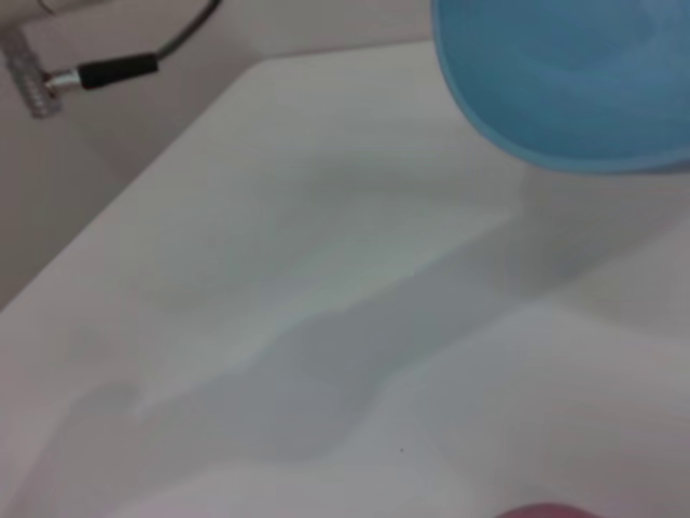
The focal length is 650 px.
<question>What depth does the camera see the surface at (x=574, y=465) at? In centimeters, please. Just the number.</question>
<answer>23.7</answer>
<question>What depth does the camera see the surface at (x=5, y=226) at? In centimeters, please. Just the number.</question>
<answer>115.1</answer>
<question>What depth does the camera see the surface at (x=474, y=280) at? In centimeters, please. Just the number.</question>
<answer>33.0</answer>
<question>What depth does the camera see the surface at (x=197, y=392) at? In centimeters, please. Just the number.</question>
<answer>38.7</answer>
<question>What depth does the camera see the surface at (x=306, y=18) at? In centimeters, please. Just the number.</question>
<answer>64.9</answer>
